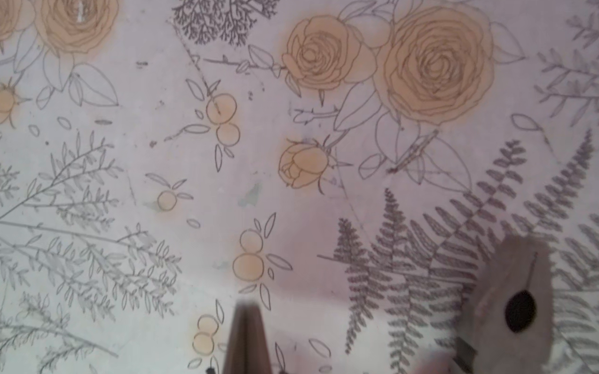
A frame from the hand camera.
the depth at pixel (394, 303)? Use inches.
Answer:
4.9
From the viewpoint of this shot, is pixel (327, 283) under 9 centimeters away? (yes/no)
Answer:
No
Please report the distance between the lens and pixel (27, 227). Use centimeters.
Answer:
12.6
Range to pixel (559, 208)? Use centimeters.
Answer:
12.8
